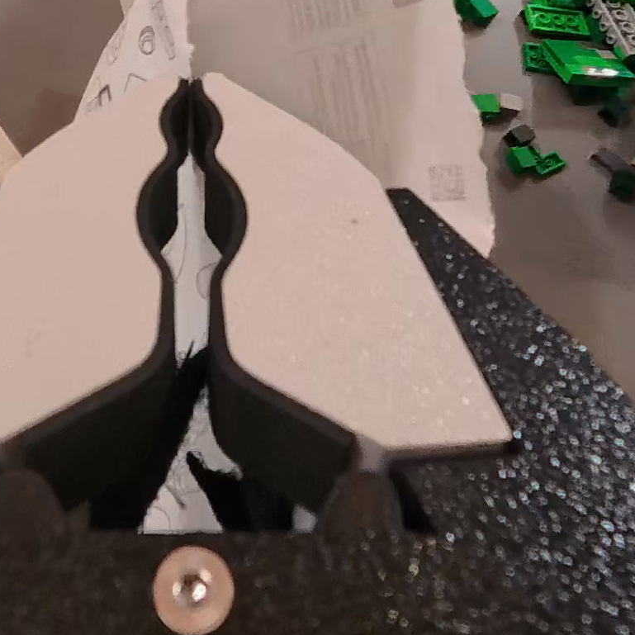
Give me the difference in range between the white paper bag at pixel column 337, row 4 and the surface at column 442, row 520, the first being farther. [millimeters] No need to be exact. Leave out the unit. 75
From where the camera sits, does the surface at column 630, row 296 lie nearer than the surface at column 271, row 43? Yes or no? no
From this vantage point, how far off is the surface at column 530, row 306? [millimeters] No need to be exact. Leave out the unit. 87
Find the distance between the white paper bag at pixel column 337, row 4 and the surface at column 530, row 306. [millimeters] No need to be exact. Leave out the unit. 91
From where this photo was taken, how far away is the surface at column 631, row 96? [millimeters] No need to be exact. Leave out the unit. 353
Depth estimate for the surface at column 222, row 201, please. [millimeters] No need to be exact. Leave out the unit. 98
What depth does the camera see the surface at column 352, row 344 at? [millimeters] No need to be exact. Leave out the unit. 79
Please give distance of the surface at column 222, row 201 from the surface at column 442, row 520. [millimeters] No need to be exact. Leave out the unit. 51
